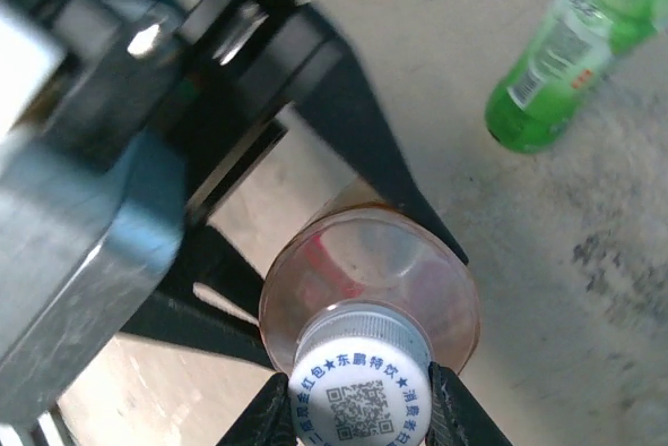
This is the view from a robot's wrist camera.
If the white cap @ (359, 391) were moved halfway toward the green bottle @ (603, 13), would it then be left of the green bottle @ (603, 13) in the camera's view?
yes
If x-coordinates increased from the right edge toward the left edge, would the green bottle @ (603, 13) have a higher x-coordinate than the white cap @ (359, 391)?
no
Considering only the green bottle @ (603, 13) and the white cap @ (359, 391), is the green bottle @ (603, 13) in the foreground or the background?
the background
For a loop over y counting down from height-1 in top-left-origin pixel coordinates, which is reached first, the white cap @ (359, 391) or the green bottle @ (603, 13)?
the white cap
